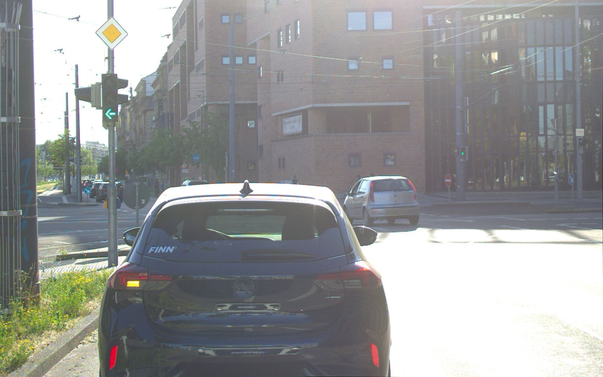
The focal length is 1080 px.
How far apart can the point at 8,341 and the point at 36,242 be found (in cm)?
239

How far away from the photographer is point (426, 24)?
244 ft

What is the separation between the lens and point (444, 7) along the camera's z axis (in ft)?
244

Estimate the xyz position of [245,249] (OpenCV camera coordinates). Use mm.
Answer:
(-409, 490, 8140)

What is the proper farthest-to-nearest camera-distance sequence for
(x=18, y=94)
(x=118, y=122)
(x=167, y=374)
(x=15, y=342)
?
(x=118, y=122)
(x=18, y=94)
(x=15, y=342)
(x=167, y=374)

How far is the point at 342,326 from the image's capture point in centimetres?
585

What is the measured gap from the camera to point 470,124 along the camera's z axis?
2615 inches

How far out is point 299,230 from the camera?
20.1 feet

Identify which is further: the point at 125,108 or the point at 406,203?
the point at 406,203

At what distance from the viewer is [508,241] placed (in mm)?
24511

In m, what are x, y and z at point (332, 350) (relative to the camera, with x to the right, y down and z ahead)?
(0.18, 0.89, 5.82)

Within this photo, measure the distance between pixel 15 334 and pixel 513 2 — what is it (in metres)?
68.2

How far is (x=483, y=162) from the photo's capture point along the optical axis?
7331cm

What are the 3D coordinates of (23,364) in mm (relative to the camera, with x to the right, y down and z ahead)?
(-2035, 1315, 7921)

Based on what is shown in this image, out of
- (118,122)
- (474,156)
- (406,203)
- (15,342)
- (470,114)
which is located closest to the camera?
(15,342)

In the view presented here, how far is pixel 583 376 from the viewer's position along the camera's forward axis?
815 centimetres

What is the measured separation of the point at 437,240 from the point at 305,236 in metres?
19.3

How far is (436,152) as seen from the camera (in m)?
75.3

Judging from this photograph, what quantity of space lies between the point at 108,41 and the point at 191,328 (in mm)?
12650

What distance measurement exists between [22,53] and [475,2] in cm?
6630

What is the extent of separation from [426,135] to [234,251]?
68.6 meters

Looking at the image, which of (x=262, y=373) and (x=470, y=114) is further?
(x=470, y=114)

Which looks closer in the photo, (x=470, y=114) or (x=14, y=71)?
(x=14, y=71)
